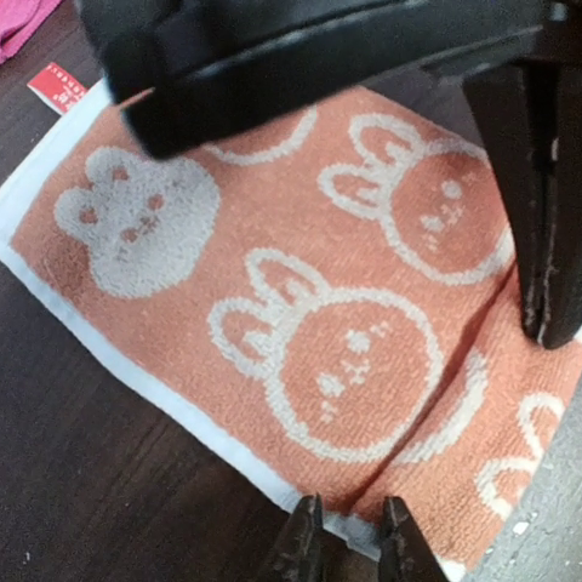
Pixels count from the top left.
How would you describe where the cloth located at (300, 284) is, relative to the fingers, on all three gripper axes (cm)? -> The three-part move needed to put the fingertips on the cloth located at (300, 284) is 1.5cm to the left, 4.4cm up and 4.4cm forward.
am i left of the small red tag located at (57, 87)
Yes or no? -> no
Relative to the claw's center line in the wrist camera, how far up or down is the small red tag located at (57, 87) (cm)? -> To line the gripper up with the small red tag located at (57, 87) in its own frame, it must move 11.9cm up.
Estimate depth: the small red tag located at (57, 87). Measure in cm. -> The camera is separated from the small red tag located at (57, 87) by 13.0cm.
